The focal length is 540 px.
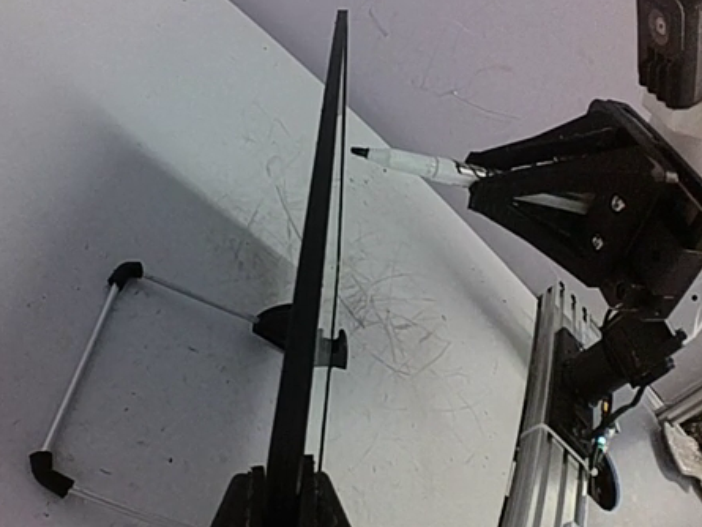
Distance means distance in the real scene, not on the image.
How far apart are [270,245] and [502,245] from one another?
422 mm

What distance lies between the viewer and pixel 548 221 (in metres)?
0.232

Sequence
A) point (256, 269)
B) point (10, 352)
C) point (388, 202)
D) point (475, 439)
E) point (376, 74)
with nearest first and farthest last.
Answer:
point (10, 352)
point (256, 269)
point (475, 439)
point (388, 202)
point (376, 74)

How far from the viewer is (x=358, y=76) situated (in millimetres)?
754

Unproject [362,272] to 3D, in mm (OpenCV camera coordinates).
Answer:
(10, 8, 503)

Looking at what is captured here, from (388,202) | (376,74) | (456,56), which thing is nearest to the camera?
(388,202)

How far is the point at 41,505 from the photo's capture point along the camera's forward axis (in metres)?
0.210

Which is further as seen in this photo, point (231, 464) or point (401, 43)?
point (401, 43)

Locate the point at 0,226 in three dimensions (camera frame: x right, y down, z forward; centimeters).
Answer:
(-21.3, -1.9, 27.9)

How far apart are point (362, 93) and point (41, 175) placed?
1.747ft

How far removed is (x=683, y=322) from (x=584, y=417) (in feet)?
0.524

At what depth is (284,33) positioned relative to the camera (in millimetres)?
765

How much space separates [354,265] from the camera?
19.71 inches

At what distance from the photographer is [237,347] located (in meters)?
0.353

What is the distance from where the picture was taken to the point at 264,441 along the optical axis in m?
0.322

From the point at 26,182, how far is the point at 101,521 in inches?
8.85

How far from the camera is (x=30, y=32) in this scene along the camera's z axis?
0.398 metres

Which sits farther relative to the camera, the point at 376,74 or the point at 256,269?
the point at 376,74

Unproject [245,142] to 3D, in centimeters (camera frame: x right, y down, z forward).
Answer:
(-10.3, -11.8, 50.8)

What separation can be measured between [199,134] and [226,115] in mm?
58

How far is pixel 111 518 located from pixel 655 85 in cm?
32.3

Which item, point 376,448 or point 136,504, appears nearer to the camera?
point 136,504

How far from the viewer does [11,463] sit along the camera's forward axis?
8.33 inches
